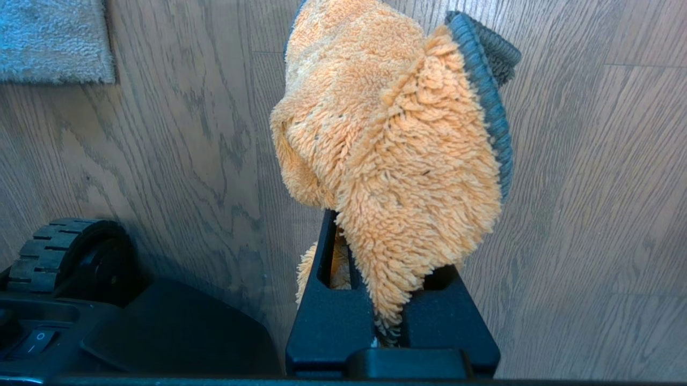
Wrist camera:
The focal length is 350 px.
1. Please identify which of point (18, 162) and the wheel seen at (70, 252) is nearest the camera.
(A) point (18, 162)
(B) the wheel seen at (70, 252)
(B)
2. How far away does point (56, 126) sit from the point where this was shot?
(A) 29.6 centimeters
(B) 41.9 centimeters
(B)
3. Point (66, 103) vs point (571, 249): is the first one farther from the camera?
(A) No
(B) Yes
(A)
4. Let me know the depth of point (559, 327).
(A) 107.9 centimeters
(B) 26.9 centimeters
(C) 216.1 centimeters
(D) 53.9 centimeters
(D)
5. What is the depth value of point (548, 303)?
(A) 52.0 centimeters
(B) 30.4 centimeters
(C) 17.8 centimeters
(A)
